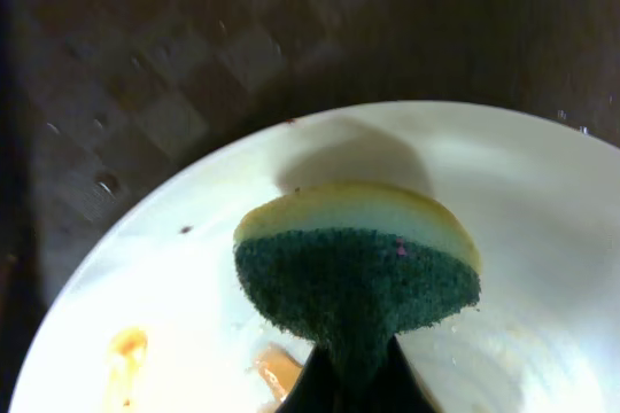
farther one between the held plate and the sponge = the held plate
the sponge width, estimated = 42 millimetres
